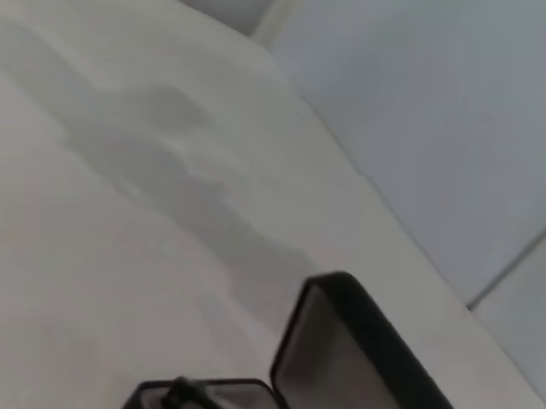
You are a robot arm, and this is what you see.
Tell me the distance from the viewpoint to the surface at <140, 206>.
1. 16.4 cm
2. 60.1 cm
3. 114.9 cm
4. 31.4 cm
4
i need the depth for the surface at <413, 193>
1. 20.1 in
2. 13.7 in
1
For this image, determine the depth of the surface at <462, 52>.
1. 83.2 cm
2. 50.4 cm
2
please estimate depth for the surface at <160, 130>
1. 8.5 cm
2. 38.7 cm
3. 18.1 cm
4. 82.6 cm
2
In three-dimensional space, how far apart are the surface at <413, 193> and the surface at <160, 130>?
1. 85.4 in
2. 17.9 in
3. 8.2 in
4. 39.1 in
3
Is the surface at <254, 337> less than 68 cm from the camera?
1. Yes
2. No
1
